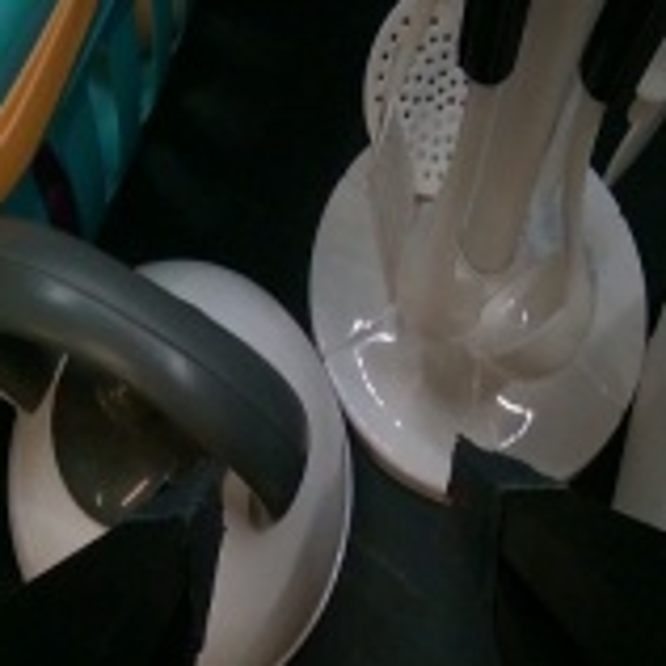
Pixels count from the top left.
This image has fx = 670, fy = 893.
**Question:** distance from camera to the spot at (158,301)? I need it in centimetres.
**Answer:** 15.4 cm

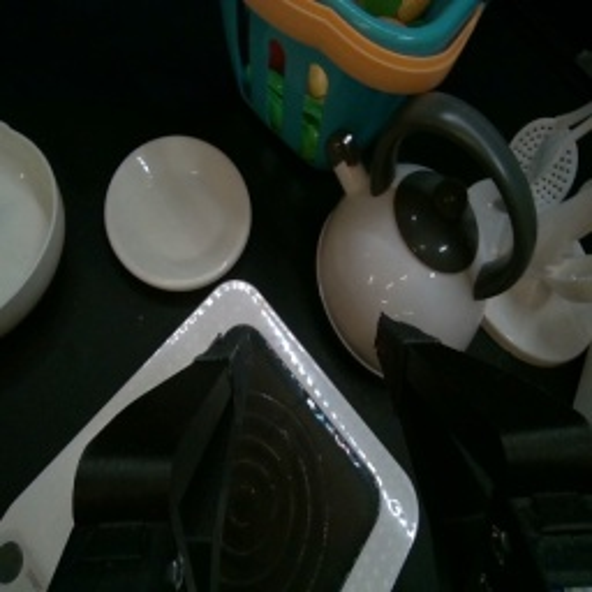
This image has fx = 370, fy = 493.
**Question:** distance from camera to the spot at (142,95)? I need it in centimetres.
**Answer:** 30.3 cm

